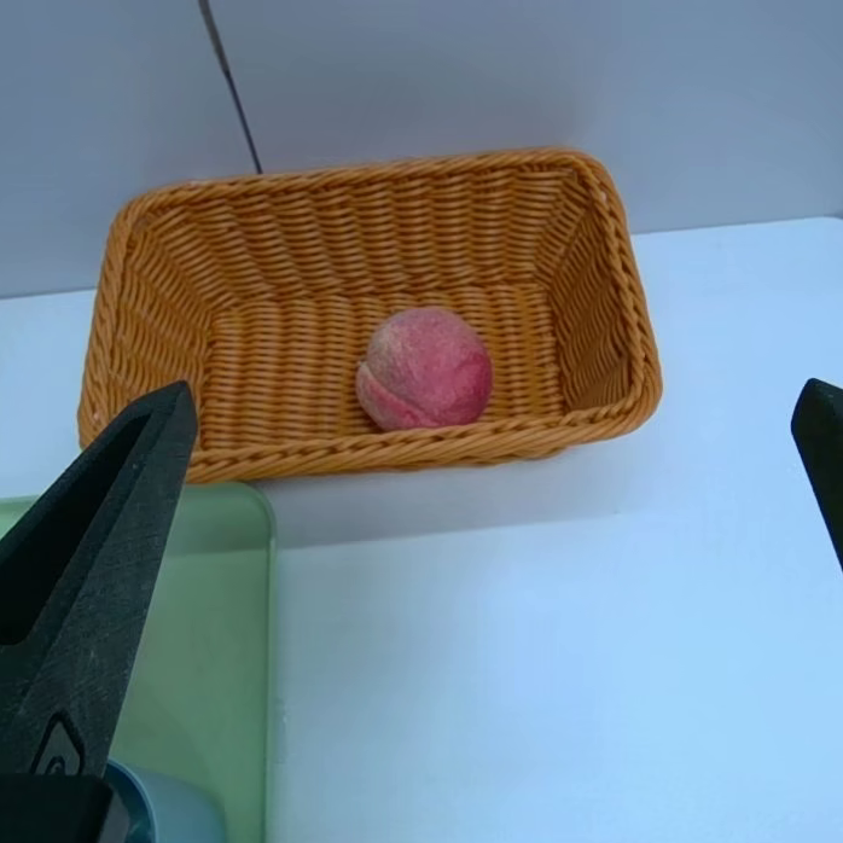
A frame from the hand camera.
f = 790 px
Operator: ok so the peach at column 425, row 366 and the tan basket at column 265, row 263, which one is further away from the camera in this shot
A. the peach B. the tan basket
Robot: B. the tan basket
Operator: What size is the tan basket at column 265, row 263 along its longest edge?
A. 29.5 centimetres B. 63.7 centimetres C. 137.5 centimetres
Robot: A. 29.5 centimetres
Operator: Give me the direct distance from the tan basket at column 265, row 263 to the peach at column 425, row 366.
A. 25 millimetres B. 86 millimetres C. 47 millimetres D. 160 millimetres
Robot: D. 160 millimetres
